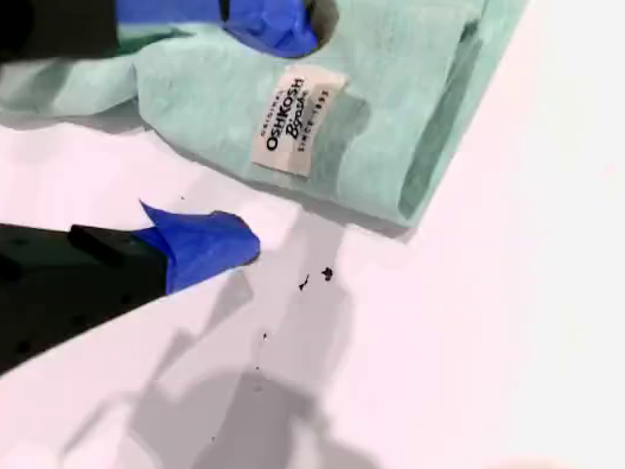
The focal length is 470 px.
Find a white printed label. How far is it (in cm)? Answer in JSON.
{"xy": [295, 122], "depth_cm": 9.7}
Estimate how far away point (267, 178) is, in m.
0.107
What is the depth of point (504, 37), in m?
0.092
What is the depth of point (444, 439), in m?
0.085
